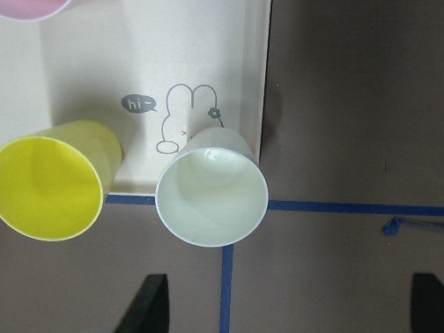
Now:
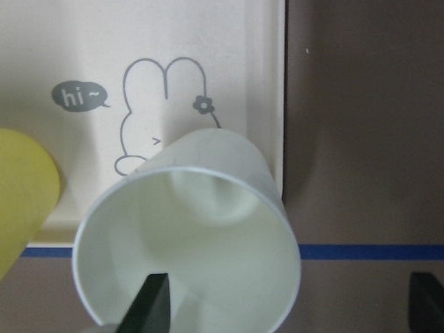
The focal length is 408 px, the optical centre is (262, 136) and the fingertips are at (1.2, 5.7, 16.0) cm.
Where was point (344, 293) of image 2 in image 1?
[293, 231]
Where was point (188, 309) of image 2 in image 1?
[205, 225]
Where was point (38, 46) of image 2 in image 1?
[116, 72]
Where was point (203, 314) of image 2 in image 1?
[214, 228]
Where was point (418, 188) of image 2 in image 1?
[339, 168]
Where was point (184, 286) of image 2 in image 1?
[202, 215]
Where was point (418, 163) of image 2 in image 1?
[339, 153]
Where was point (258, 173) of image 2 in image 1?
[246, 153]
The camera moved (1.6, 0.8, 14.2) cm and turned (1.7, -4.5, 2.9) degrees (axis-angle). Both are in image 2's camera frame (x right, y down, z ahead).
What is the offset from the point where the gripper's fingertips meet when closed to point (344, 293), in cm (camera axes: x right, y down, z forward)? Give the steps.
Match in image 1: (293, 231)
Lens distortion: small
Without the rotation = (293, 231) rotated by (-1.7, 4.5, -2.9) degrees = (331, 242)
Parallax in y = 242 - 293 = -51 px
Pixels from centre = 242 - 136 = 106 px
Depth = (focal length * move down - pixels from centre * move ahead) / parallax = (408 * 0.8 - 106 * 14.2) / (-51) = (326.4 - 1505.2) / (-51) = -1178.8 / (-51) = 23.1 cm
Right of the camera = (x - centre x) * depth / focal length = (344 - 262) * 23.1 / 408 = 4.6 cm
Down from the camera = (y - centre y) * depth / focal length = (293 - 136) * 23.1 / 408 = 8.9 cm
From the fingertips = (right, down, depth) - fingertips = (4.6, 8.9, 23.1) - (1.2, 5.7, 16.0) = (3.4, 3.2, 7.1) cm
Would closing now pinch that exact spot? no
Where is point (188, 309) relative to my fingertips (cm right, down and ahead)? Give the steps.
Match in image 1: (205, 225)
Lens distortion: small
Without the rotation = (205, 225) rotated by (-1.7, 4.5, -2.9) degrees = (242, 239)
Parallax in y = 239 - 309 = -70 px
Pixels from centre = 239 - 136 = 103 px
Depth = (focal length * move down - pixels from centre * move ahead) / parallax = (408 * 0.8 - 103 * 14.2) / (-70) = (326.4 - 1462.6) / (-70) = -1136.2 / (-70) = 16.2 cm
Right of the camera = (x - centre x) * depth / focal length = (188 - 262) * 16.2 / 408 = -2.9 cm
Down from the camera = (y - centre y) * depth / focal length = (309 - 136) * 16.2 / 408 = 6.9 cm
From the fingertips = (right, down, depth) - fingertips = (-2.9, 6.9, 16.2) - (1.2, 5.7, 16.0) = (-4.1, 1.2, 0.2) cm
Would closing now pinch that exact spot? maybe
